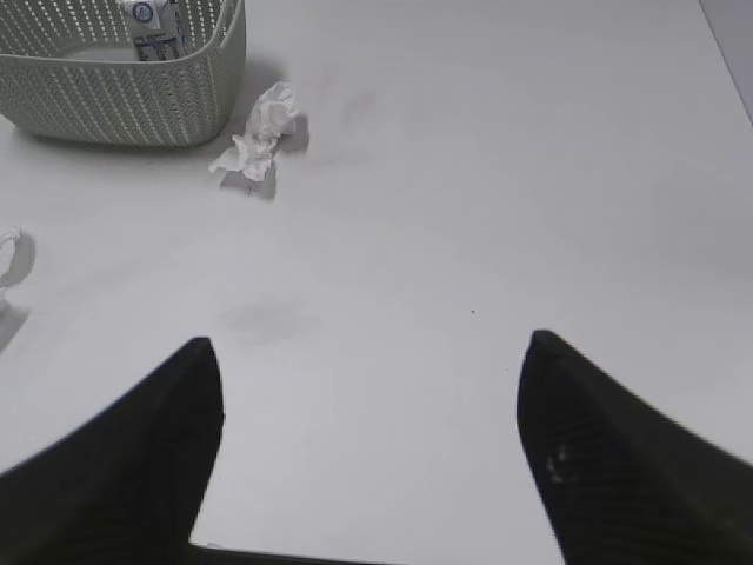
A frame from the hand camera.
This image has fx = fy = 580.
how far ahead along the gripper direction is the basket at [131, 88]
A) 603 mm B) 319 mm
B
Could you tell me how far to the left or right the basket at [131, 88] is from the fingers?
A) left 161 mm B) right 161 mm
A
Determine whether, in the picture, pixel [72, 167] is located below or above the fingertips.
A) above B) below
A
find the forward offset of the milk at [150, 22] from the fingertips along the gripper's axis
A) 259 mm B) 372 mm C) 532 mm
B
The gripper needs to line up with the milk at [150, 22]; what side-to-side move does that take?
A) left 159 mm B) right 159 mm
A
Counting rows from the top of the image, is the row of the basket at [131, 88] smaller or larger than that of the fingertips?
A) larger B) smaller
B
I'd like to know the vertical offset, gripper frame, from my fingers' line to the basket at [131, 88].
up 15 mm
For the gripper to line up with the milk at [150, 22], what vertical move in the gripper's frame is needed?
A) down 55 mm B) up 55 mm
B
